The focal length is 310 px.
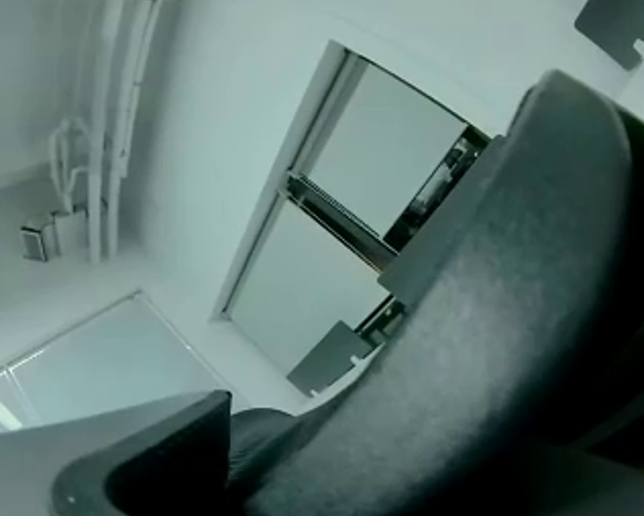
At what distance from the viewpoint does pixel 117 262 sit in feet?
7.554

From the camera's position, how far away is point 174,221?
2.117 m

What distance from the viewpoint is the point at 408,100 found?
49.76 inches

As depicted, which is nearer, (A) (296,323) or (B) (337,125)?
(B) (337,125)

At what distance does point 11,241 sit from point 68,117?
1256 mm

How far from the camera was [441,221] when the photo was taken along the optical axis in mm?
1184

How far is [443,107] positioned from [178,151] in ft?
5.180

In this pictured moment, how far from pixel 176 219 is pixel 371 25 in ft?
5.802

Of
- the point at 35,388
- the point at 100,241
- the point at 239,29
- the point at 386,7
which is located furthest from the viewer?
the point at 100,241

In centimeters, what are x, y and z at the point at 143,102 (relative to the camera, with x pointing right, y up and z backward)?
(-123.2, 108.5, -180.2)

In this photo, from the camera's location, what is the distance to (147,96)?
5.785 ft

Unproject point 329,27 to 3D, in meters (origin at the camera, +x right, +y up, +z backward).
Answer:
(0.046, 0.964, -1.111)

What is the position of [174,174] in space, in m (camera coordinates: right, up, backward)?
(-1.004, 0.571, -1.919)

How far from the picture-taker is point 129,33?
1248 mm

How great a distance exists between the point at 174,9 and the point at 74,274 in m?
2.088

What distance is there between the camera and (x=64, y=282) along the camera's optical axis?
1.966 m

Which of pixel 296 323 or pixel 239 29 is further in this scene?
pixel 296 323

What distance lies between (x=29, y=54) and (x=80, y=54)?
13.96 inches

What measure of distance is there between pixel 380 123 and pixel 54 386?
251.5 centimetres

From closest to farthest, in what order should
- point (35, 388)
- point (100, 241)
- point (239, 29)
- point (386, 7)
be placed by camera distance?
1. point (386, 7)
2. point (239, 29)
3. point (35, 388)
4. point (100, 241)

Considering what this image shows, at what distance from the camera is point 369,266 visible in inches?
64.58

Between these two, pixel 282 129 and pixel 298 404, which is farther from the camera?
pixel 298 404

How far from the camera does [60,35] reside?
1313mm
